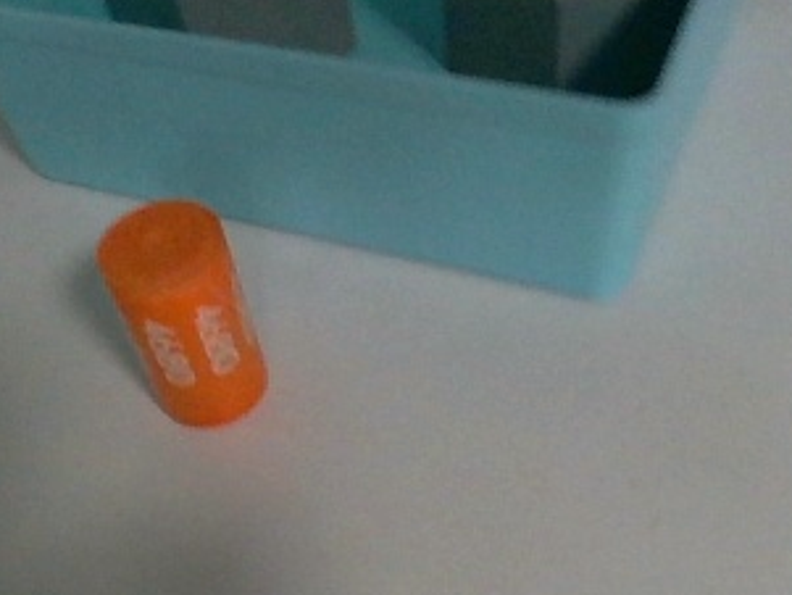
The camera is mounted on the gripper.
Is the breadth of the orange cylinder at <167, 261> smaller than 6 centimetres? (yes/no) yes
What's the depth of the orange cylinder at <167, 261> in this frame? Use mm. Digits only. 362
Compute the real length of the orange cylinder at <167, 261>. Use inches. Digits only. 3.4
